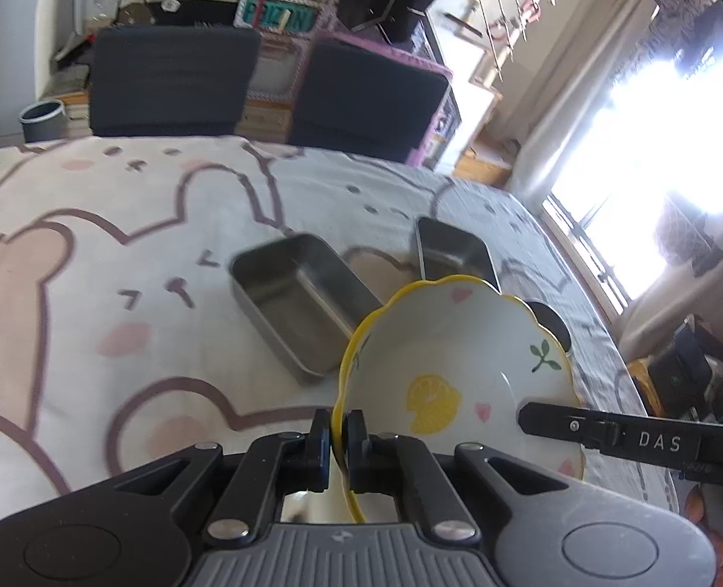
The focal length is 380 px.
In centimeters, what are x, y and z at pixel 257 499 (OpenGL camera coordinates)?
(-2.0, -3.9, -6.4)

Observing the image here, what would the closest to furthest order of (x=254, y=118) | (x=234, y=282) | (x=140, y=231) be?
(x=234, y=282), (x=140, y=231), (x=254, y=118)

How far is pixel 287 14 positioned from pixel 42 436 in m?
1.920

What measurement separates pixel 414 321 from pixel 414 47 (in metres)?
2.066

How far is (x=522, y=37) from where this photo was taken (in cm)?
184.0

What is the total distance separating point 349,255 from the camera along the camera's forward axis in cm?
43.3

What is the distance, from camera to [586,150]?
8.038 feet

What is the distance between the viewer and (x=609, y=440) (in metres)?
0.128

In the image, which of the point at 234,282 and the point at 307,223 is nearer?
the point at 234,282

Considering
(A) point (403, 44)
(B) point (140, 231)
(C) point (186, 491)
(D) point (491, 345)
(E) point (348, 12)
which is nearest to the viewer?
(C) point (186, 491)

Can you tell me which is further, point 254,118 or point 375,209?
point 254,118

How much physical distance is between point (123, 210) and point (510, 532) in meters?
0.438

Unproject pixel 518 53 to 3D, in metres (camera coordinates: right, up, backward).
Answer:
(1.194, 1.830, -2.295)

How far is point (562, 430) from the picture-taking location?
6.30 inches

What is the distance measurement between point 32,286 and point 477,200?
2.193ft

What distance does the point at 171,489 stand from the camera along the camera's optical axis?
0.064m

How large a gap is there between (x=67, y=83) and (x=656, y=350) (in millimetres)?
3590

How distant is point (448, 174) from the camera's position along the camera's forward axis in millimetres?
2529

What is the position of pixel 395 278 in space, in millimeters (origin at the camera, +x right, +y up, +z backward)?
(38, 17, -435)

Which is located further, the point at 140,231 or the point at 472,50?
the point at 472,50

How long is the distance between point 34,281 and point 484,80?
95.77 inches

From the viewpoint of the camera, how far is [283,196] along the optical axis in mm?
462

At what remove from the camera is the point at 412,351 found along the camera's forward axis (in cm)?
18.3
